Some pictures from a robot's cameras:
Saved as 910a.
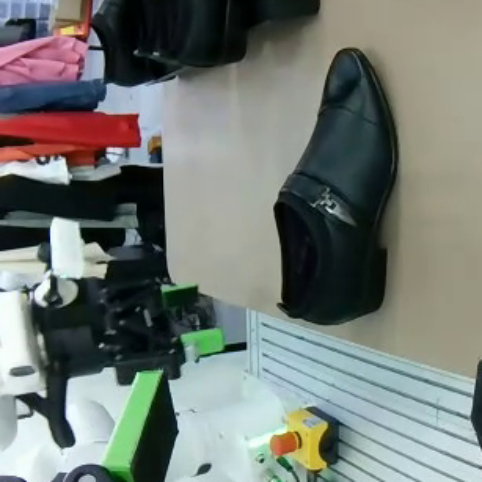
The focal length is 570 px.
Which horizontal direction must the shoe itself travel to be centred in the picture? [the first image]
Left
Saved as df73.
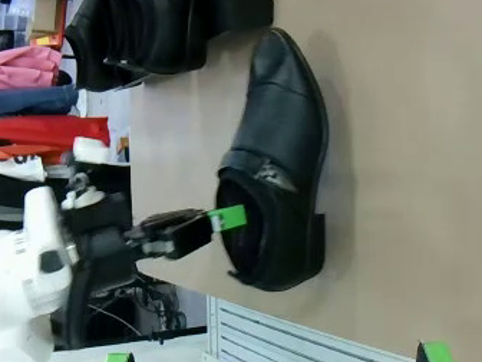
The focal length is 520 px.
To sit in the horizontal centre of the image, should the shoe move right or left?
Right
